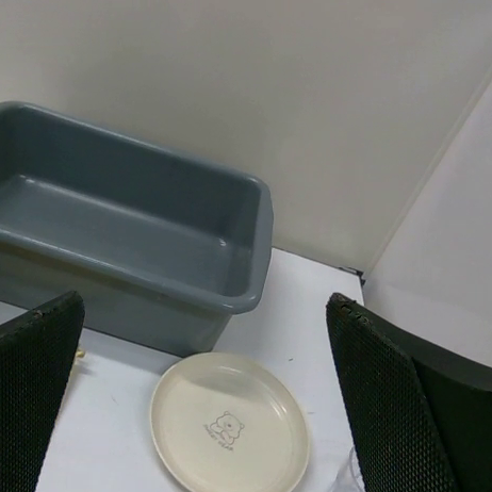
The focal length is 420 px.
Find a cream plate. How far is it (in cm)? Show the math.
Position in the image: (231, 426)
Endpoints: (151, 429), (307, 429)
Size in the image = 307 - 151 = 156 px
True size: about 19.5 cm
Distance = focal length * true size / size in the image = 420 * 19.5 / 156 = 52.5 cm
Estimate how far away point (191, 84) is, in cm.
74.1
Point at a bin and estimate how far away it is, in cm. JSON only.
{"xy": [104, 235], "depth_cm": 74.1}
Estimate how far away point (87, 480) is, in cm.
42.1
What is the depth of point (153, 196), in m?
0.796
